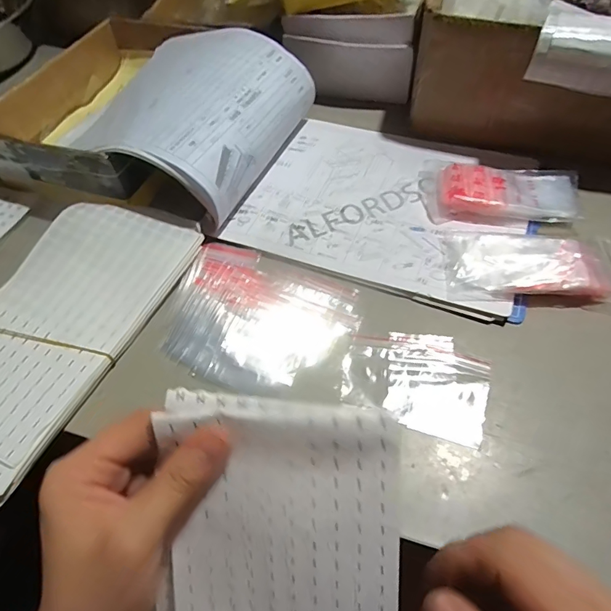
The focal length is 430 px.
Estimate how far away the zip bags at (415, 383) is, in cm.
32.2
